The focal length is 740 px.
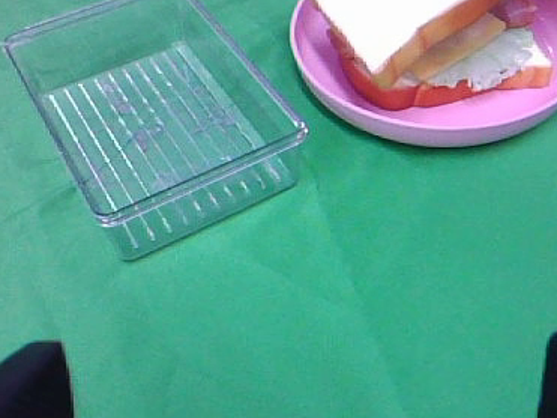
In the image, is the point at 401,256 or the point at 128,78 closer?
the point at 401,256

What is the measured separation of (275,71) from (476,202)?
0.182 metres

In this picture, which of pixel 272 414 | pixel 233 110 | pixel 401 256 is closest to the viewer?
pixel 272 414

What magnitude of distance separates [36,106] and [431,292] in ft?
0.870

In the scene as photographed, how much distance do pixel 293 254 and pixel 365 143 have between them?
0.336ft

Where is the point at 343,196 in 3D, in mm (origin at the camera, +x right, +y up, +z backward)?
(41, 8, -467)

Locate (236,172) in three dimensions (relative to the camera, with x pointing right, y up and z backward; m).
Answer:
(-0.025, 0.022, -0.433)

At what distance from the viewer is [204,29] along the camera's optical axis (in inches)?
20.56

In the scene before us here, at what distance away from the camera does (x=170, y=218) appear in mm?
438

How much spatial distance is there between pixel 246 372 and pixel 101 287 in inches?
4.05

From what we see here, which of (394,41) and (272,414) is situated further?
(394,41)

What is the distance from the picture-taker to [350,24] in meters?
0.473

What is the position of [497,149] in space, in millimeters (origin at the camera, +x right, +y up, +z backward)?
(145, 39, -485)

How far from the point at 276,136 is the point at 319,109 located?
0.194 ft

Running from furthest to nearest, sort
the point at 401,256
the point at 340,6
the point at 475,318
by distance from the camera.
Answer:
the point at 340,6 → the point at 401,256 → the point at 475,318

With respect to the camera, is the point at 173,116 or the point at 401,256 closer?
the point at 401,256

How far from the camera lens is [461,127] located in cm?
46.4

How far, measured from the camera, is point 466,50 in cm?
50.1

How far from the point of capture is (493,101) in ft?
1.661

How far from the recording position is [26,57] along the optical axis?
0.523 m

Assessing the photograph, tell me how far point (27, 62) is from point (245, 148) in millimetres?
168

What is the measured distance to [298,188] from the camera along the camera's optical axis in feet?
1.553

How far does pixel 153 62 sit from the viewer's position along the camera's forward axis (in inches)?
22.06
